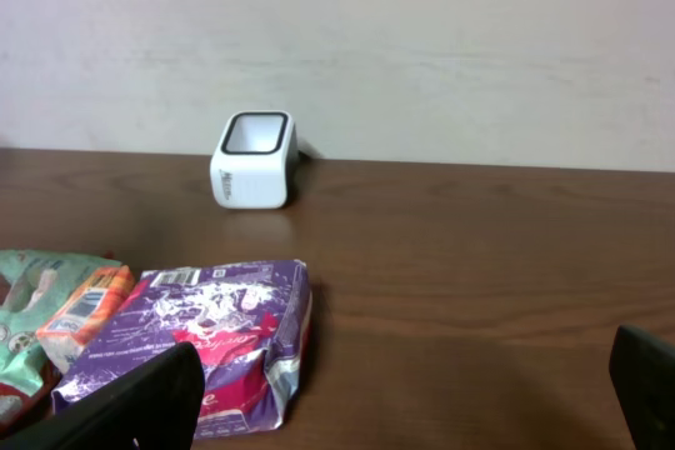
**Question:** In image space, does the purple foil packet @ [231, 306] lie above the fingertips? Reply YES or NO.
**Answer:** YES

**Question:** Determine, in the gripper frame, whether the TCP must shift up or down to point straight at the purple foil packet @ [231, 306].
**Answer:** down

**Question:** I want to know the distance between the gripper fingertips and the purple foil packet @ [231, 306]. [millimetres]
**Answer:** 188

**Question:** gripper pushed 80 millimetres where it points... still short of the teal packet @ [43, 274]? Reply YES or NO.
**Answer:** YES

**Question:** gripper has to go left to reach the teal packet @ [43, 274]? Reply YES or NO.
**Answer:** YES

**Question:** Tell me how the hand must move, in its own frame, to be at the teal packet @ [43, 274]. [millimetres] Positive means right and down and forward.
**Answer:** (-251, 79, 169)

